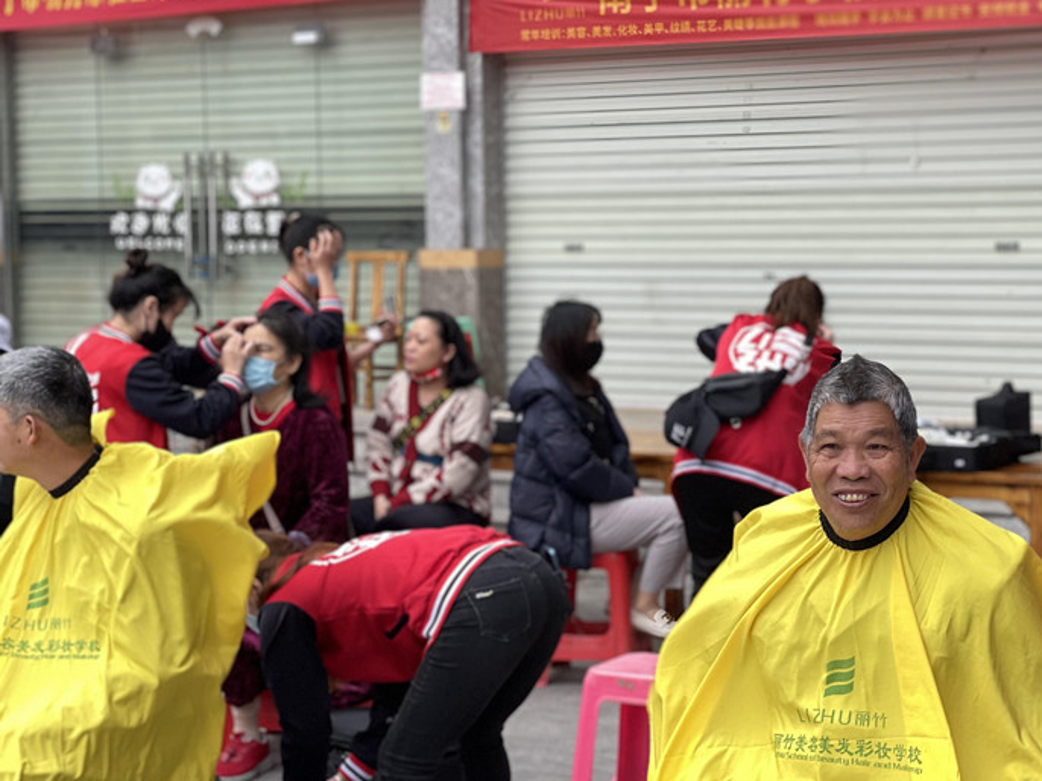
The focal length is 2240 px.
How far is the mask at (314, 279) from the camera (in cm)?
810.0
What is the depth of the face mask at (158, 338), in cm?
625.0
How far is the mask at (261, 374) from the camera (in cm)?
650.0
